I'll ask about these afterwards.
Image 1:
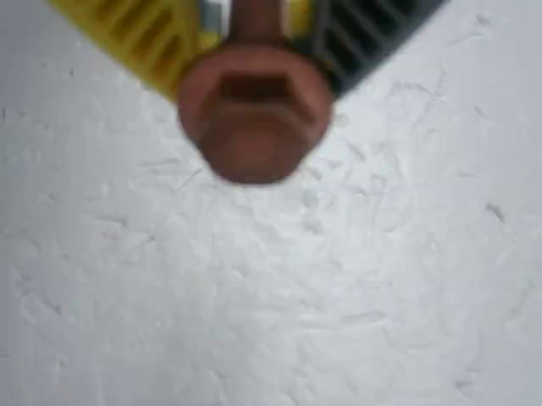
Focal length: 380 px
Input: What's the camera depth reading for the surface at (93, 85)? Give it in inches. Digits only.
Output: 9.5
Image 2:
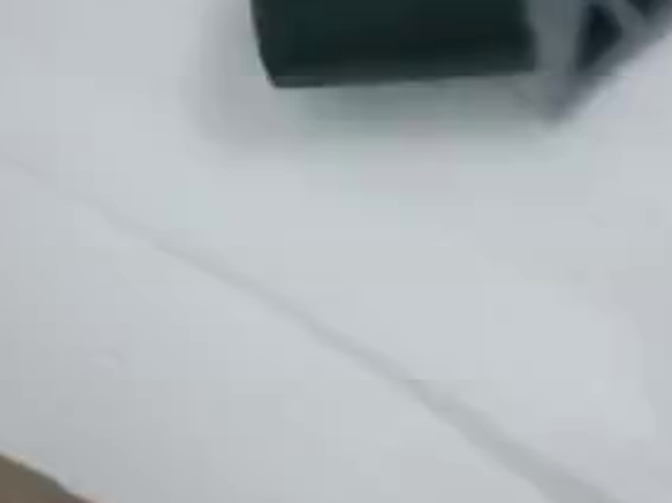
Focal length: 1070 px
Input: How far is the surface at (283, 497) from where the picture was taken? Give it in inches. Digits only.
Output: 8.4
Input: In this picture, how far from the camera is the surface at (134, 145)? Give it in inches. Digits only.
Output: 8.6
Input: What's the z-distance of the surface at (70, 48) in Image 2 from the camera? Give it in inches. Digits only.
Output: 8.7
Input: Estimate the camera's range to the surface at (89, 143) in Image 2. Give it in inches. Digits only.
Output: 8.6
